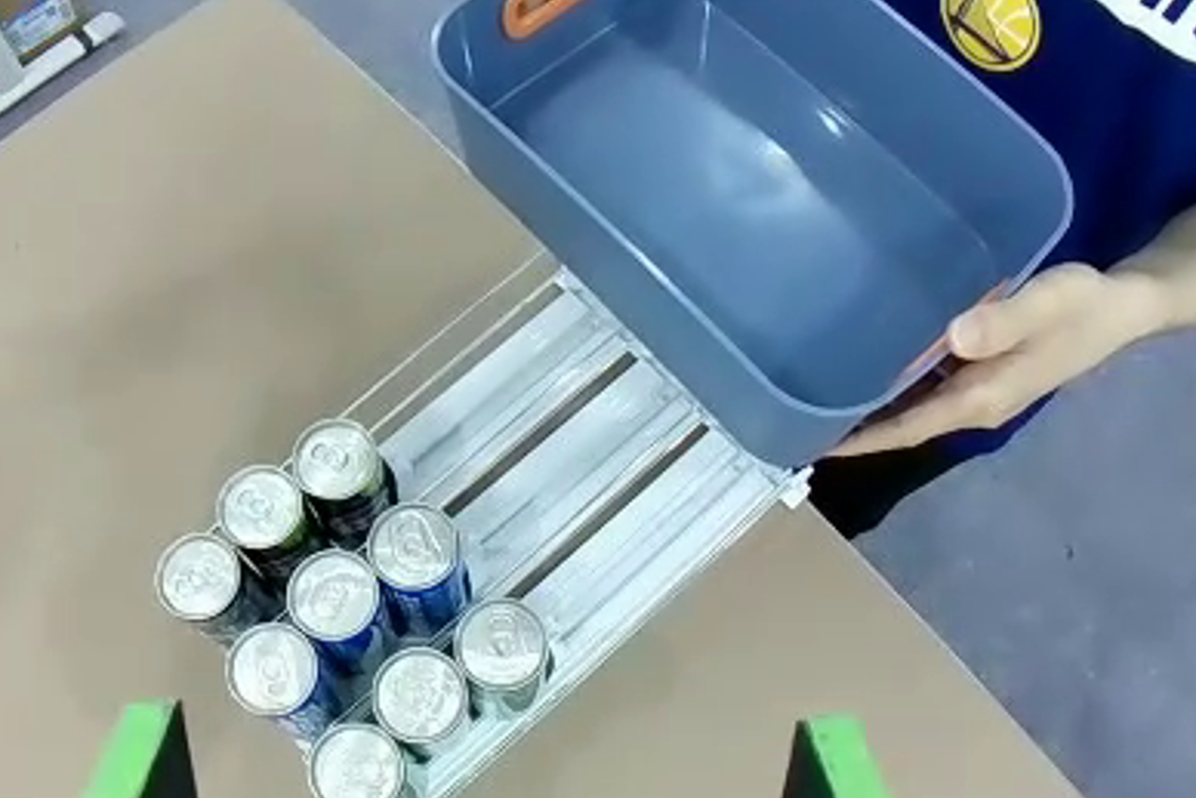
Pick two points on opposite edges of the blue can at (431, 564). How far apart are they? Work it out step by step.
Real size ≈ 4.6 cm
Edges: (383, 583), (460, 553)
Size in the image = sqrt((460 - 383)^2 + (583 - 553)^2) = 83 px
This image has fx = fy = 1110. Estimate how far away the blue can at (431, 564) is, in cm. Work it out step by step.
Depth = focal length * real size / size in the image = 1110 * 4.6 / 83 = 61.5 cm
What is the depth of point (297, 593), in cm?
60.9
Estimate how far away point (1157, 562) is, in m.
1.621
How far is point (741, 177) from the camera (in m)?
0.579
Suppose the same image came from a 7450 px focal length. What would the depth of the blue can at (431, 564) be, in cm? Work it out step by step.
Depth = focal length * real size / size in the image = 7450 * 4.6 / 83 = 412.9 cm
